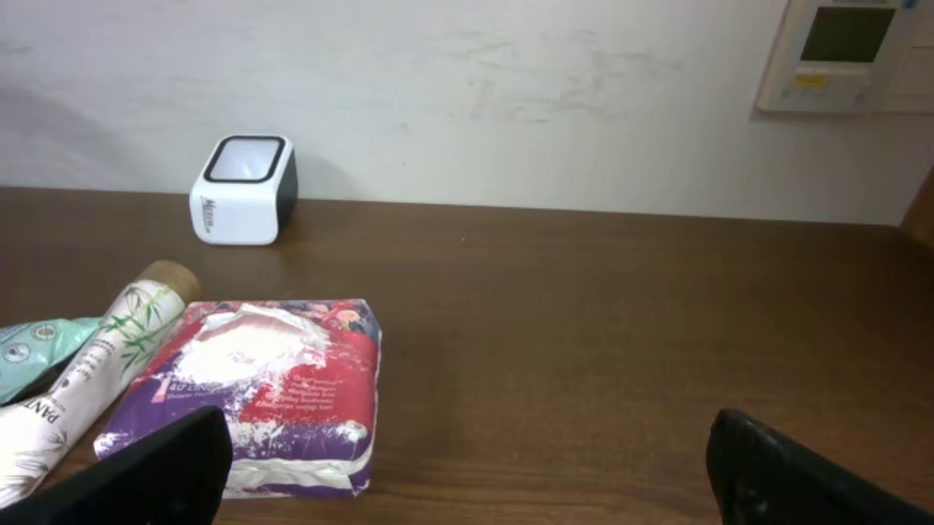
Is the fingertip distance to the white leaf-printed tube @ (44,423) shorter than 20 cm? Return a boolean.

false

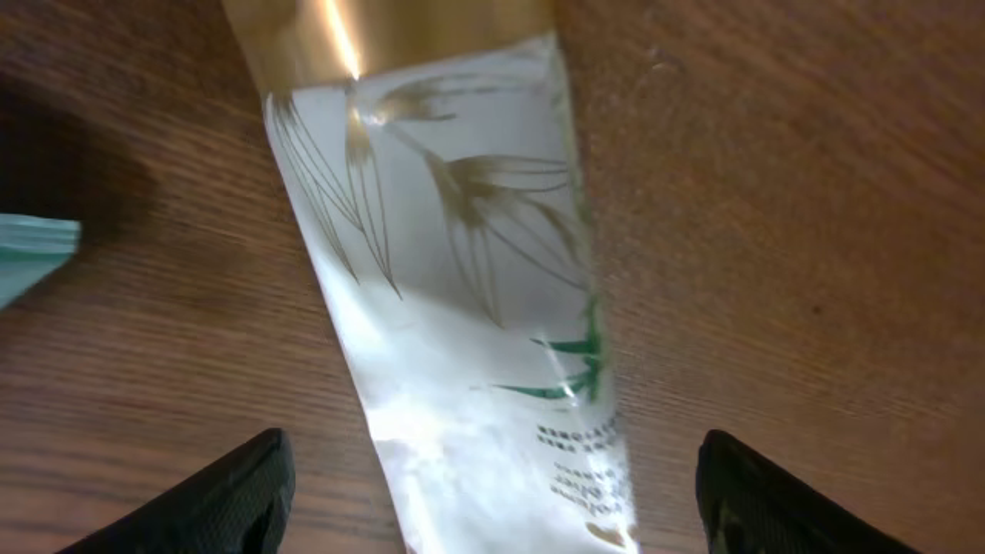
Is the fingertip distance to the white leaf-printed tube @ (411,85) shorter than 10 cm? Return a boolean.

true

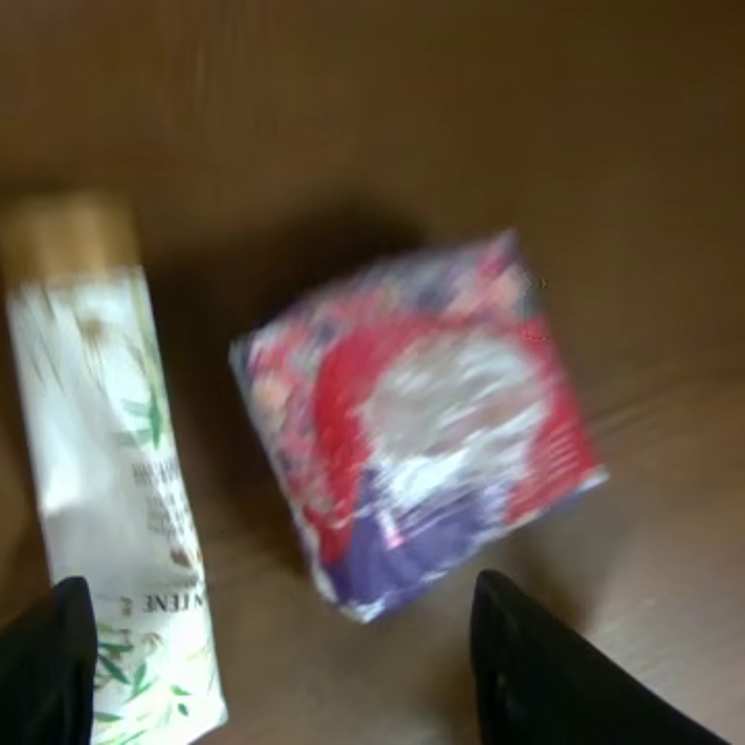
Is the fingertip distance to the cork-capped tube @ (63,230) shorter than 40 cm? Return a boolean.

true

